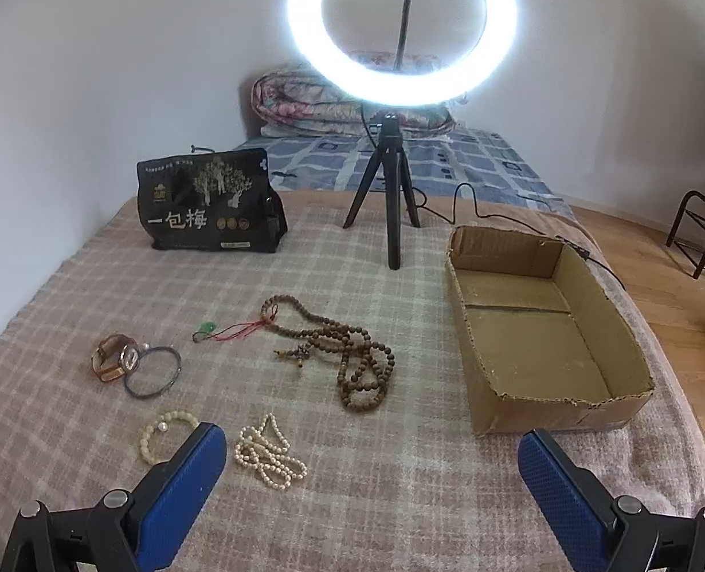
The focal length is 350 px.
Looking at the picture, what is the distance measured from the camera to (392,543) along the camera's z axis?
7.46 inches

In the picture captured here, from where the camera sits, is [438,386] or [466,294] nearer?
[438,386]

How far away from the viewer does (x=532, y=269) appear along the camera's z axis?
0.433m

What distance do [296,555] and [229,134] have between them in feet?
4.014

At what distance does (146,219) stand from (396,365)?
449mm

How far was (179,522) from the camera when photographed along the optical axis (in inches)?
2.61

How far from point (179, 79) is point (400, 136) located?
0.719 meters

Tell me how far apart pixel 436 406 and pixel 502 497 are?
3.90 inches

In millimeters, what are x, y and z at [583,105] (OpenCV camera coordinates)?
(1114, -939, 1308)

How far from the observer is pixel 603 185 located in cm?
150.8

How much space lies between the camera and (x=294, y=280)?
43.7 centimetres

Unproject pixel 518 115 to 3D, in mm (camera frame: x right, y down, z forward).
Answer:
(786, -853, 1441)

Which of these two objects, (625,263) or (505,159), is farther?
(625,263)

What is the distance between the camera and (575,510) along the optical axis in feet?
0.194

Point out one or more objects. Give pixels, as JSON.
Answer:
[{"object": "glowing ring light", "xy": [401, 19]}]

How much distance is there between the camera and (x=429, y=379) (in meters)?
0.308

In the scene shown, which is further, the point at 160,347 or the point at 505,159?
the point at 505,159

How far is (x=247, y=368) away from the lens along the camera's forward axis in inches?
12.61
